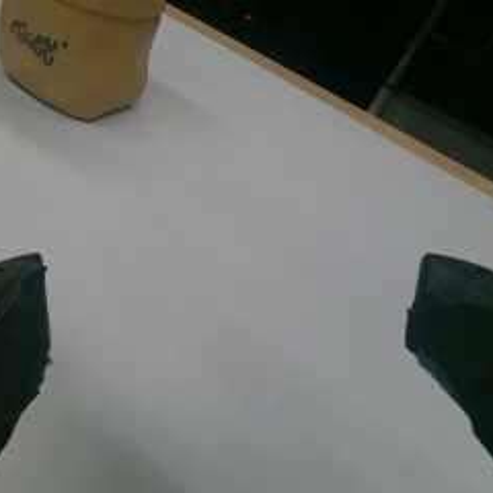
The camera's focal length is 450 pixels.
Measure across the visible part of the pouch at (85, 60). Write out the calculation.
Actual size ≈ 8.0 cm
Edges: (1, 60), (146, 60)
Size in pixels = 146 − 1 = 145 px
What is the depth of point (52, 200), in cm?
19.5
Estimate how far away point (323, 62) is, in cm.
160.5
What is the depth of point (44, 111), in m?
0.243
